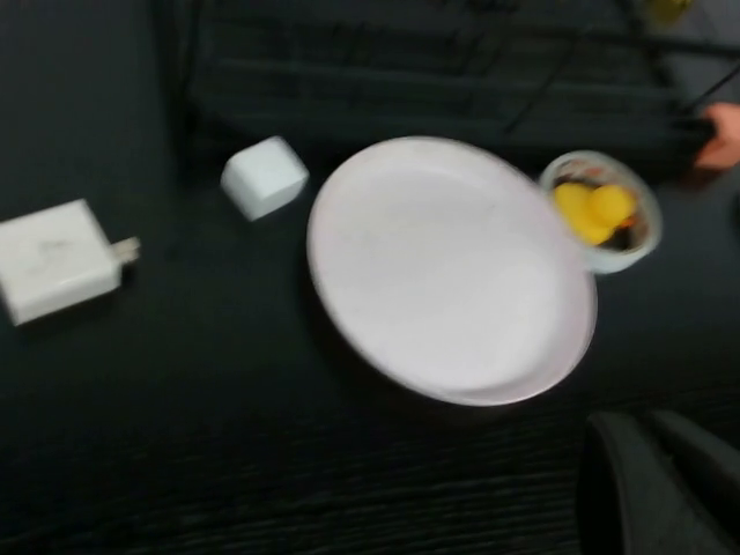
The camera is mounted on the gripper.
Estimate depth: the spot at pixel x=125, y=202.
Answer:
Around 16 inches.
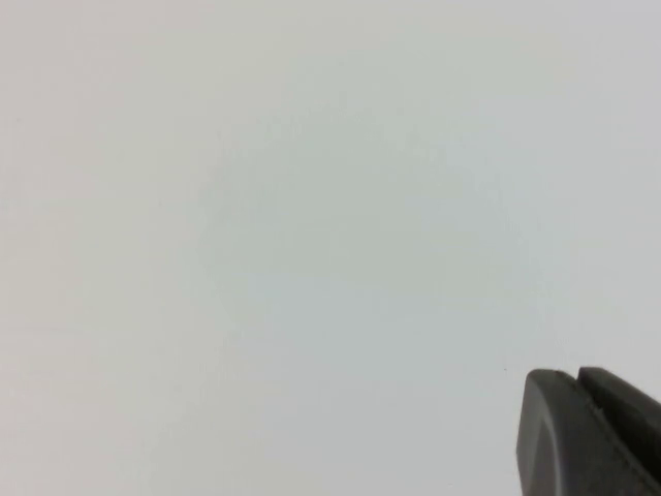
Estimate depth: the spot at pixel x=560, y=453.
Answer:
Around 3 inches.
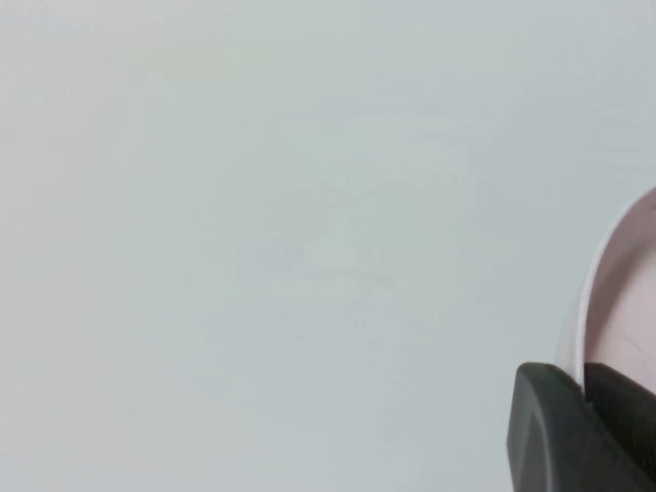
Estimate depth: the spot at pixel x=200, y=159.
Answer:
Around 13 inches.
